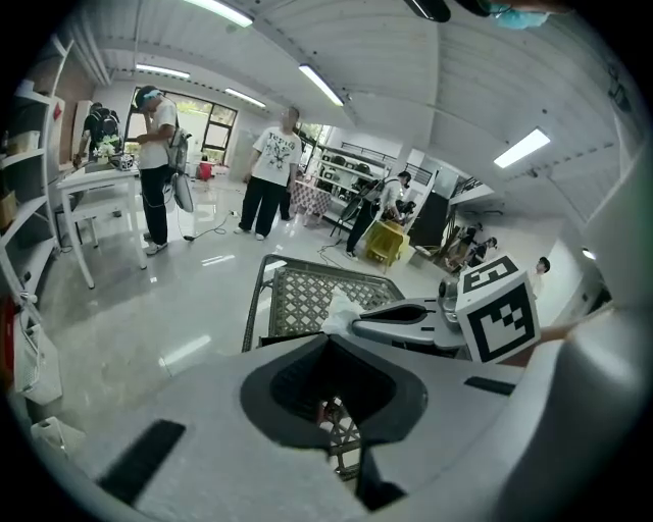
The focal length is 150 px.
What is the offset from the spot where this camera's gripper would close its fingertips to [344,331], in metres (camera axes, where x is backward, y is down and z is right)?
(-0.072, 0.036, 0.013)

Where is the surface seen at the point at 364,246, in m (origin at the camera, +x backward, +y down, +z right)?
(-3.070, -0.281, 0.754)

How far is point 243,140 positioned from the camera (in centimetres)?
386.4

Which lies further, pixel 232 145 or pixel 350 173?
pixel 232 145

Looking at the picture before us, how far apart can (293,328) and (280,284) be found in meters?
0.153

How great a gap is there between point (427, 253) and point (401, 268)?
0.831m

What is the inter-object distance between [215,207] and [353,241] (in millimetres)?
2405

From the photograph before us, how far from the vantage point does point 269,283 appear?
0.445 metres

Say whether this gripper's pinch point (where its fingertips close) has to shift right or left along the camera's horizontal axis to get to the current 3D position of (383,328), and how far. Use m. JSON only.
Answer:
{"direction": "right", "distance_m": 0.054}

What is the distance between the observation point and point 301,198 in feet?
9.240

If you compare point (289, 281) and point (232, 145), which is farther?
point (232, 145)

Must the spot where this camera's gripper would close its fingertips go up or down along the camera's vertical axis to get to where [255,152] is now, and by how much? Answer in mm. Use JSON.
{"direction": "up", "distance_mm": 1248}

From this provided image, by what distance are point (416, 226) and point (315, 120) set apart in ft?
17.002

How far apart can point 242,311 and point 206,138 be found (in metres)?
5.896

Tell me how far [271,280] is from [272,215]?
5.197 ft

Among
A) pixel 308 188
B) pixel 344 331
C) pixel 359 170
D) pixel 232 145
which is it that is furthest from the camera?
pixel 232 145

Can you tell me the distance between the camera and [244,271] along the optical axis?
1.337 meters

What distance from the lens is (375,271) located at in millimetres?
2345

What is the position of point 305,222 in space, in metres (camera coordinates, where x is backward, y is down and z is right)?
(-2.995, -0.742, -0.435)

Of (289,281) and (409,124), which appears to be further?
(409,124)

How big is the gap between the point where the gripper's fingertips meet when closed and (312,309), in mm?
335

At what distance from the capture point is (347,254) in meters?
2.466

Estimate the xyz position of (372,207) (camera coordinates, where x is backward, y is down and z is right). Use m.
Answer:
(-2.066, -0.743, 0.639)

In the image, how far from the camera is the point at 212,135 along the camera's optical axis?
348.8 cm

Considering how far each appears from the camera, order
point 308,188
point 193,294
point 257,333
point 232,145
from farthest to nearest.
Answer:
1. point 232,145
2. point 308,188
3. point 193,294
4. point 257,333

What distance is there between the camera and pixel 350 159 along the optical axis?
336.6cm

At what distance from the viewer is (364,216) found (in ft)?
7.066
